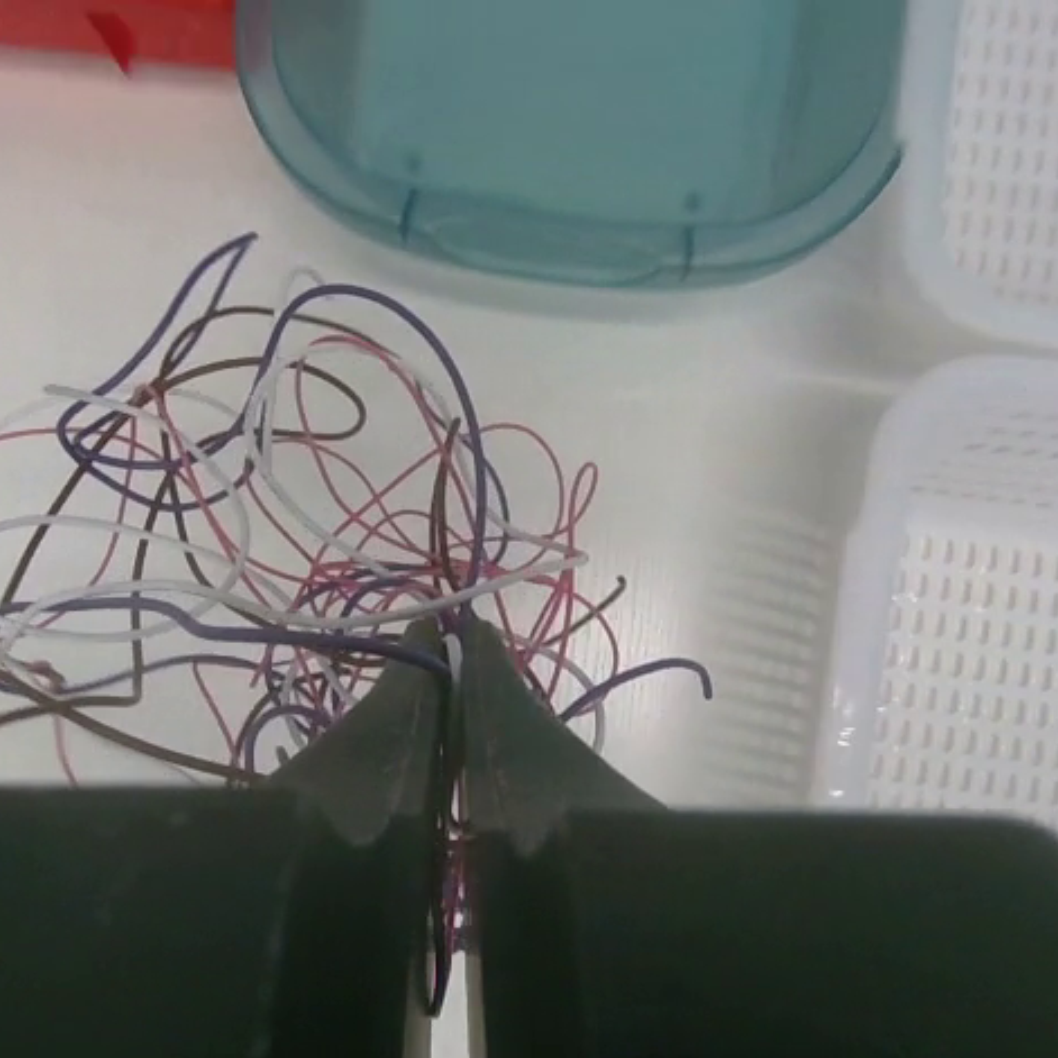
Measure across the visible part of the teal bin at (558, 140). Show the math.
True size ≈ 22.2 cm
Edge pixels: (268, 142), (897, 142)
Apparent size = 897 − 268 = 629 px
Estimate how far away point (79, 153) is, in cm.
41.0
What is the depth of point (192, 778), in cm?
38.2
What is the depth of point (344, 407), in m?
0.395
